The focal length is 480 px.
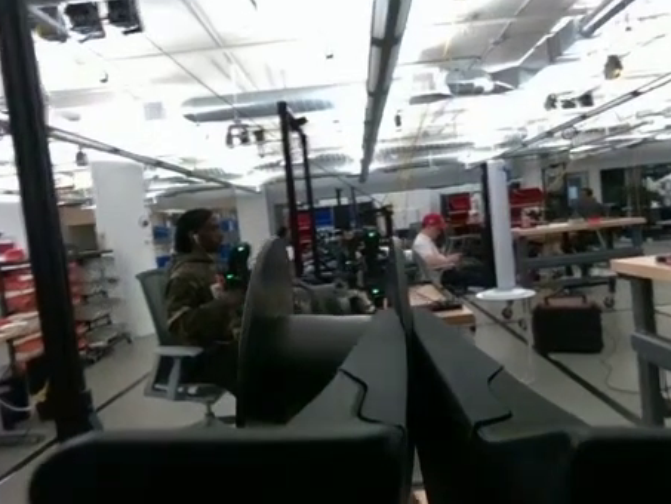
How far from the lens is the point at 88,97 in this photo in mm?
5287

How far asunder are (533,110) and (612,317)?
2.49 meters

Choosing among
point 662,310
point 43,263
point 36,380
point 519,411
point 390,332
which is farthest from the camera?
point 36,380

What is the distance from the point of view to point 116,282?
5.57 metres

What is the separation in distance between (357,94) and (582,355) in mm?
3644

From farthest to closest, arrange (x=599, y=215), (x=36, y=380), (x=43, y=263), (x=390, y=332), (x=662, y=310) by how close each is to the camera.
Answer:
(x=599, y=215)
(x=36, y=380)
(x=662, y=310)
(x=43, y=263)
(x=390, y=332)

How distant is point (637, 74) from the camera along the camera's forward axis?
511.8cm

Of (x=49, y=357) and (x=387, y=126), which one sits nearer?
(x=49, y=357)

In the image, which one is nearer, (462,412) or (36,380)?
(462,412)

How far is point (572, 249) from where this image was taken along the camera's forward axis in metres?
5.05

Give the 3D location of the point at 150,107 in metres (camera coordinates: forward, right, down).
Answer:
(5.588, -2.126, -1.665)

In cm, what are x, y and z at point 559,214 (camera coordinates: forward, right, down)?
(533.5, 255.7, -43.2)

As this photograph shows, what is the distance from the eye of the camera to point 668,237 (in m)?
4.62

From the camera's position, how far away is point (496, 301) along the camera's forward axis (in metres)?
3.25

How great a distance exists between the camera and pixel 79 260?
210.65 inches

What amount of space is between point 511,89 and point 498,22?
95.1cm

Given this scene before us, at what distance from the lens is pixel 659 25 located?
4.71 meters

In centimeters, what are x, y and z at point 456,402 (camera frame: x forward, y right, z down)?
(6.4, 1.7, 2.0)

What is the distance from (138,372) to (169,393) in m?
2.11

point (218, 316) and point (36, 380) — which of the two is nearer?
point (218, 316)

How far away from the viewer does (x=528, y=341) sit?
4.15 metres

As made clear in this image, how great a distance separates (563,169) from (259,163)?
355.9cm

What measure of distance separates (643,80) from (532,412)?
20.990 feet
